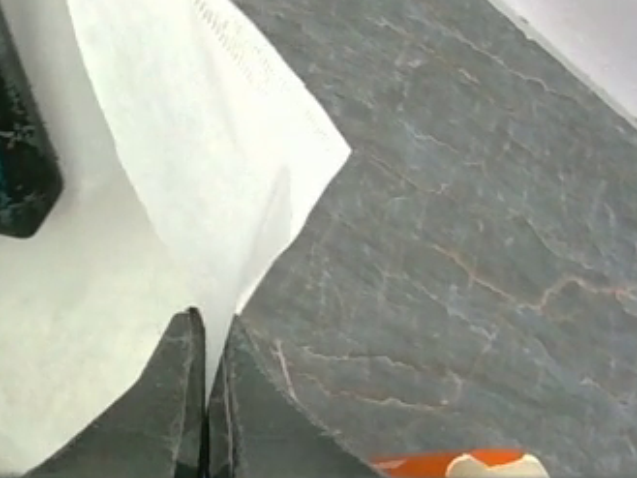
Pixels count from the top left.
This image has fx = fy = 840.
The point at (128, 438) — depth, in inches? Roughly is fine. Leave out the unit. 3
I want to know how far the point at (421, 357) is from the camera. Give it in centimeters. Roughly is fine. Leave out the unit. 47
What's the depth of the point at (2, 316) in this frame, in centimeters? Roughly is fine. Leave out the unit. 15
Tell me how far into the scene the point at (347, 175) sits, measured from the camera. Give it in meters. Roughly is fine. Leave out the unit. 0.48
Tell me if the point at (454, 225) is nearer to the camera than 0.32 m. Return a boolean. False
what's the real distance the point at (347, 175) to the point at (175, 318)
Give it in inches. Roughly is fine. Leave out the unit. 14
